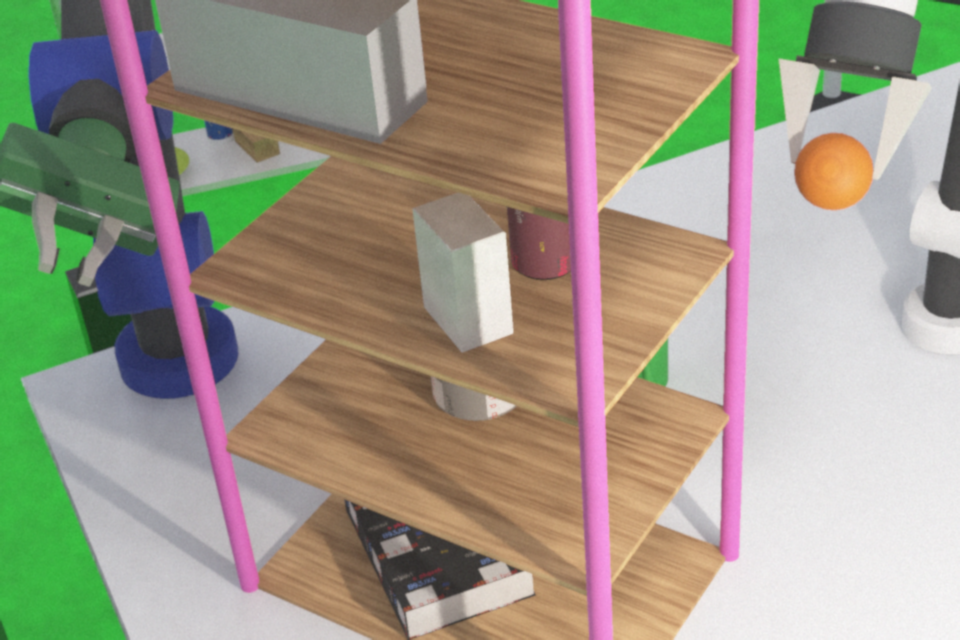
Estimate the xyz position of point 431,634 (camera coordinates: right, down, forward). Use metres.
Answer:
(-0.042, 0.272, 1.412)

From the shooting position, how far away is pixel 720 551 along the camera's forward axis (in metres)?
1.460

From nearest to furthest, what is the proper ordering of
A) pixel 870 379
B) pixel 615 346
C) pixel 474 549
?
pixel 615 346 < pixel 474 549 < pixel 870 379

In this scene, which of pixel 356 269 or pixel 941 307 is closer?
pixel 356 269

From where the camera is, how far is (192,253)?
5.300ft

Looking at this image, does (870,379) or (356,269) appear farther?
(870,379)

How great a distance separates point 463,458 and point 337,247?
0.203m

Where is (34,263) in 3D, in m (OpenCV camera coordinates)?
(-0.886, -0.112, 3.245)

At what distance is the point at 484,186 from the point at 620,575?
1.740 feet

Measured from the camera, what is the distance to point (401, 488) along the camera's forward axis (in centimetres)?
131.4

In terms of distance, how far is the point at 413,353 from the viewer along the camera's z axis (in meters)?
1.179

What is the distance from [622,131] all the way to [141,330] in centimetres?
76.0

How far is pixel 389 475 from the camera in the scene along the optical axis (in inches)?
52.23

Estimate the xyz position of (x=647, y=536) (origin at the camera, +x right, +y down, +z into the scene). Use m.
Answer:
(0.152, 0.197, 1.484)

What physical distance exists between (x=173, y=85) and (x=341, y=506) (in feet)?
1.693

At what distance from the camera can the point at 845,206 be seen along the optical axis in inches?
49.95

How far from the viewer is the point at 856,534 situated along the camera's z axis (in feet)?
4.839

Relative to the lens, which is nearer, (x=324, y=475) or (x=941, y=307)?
(x=324, y=475)

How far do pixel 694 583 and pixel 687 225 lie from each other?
0.556 metres

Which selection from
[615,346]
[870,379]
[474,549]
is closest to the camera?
[615,346]

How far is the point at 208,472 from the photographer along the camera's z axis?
1.604 m

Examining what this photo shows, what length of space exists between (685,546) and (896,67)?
476 mm

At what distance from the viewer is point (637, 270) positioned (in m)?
1.238
